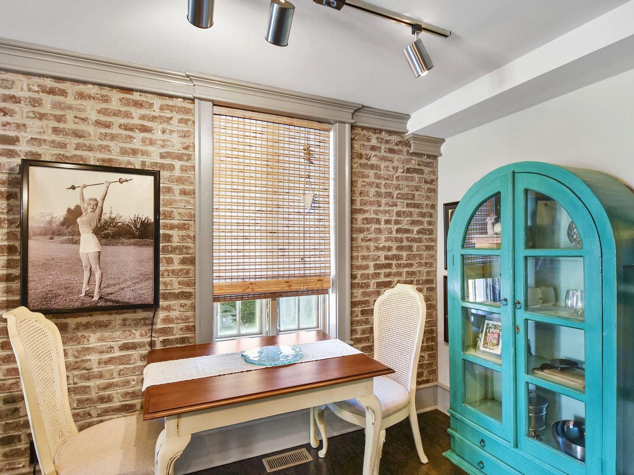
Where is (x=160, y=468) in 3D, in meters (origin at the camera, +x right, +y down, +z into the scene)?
(-0.63, 0.93, 1.40)

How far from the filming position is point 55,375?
1685 mm

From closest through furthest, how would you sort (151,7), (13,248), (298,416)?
(151,7) < (13,248) < (298,416)

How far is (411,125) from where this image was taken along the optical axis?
9.93ft

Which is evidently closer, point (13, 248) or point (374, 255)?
point (13, 248)

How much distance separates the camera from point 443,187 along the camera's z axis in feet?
10.5

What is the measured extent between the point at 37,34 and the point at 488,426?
347 centimetres

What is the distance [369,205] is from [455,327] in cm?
115

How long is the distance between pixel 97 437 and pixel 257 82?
2.27 m

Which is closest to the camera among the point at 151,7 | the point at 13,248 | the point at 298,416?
the point at 151,7

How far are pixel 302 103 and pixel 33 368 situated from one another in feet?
7.35

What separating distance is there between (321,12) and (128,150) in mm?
1425

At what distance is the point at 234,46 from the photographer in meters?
1.95

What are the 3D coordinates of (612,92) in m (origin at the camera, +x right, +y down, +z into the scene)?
(1.70, -0.84, 2.02)

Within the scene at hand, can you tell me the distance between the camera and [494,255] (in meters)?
2.24

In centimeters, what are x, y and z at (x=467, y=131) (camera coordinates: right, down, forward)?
(128, -90, 297)

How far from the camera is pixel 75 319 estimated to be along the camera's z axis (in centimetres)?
206

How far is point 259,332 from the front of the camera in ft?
8.83

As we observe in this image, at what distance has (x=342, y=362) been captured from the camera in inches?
75.5

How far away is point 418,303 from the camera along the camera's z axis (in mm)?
2353

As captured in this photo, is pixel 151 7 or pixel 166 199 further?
pixel 166 199

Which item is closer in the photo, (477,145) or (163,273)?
(163,273)

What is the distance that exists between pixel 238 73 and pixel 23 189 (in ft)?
4.67
